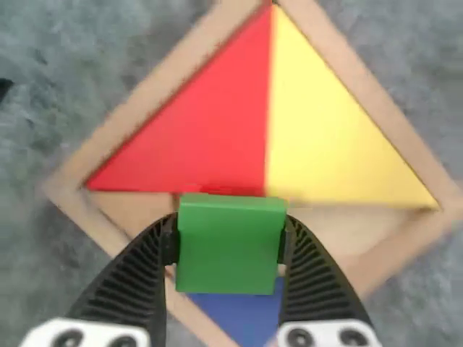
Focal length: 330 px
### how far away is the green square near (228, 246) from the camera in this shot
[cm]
11.0 cm

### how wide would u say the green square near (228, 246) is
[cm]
3.4 cm

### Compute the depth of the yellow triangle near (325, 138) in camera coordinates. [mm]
127 mm

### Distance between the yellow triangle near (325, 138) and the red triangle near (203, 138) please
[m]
0.047 m

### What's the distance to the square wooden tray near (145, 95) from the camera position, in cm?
12.3 cm

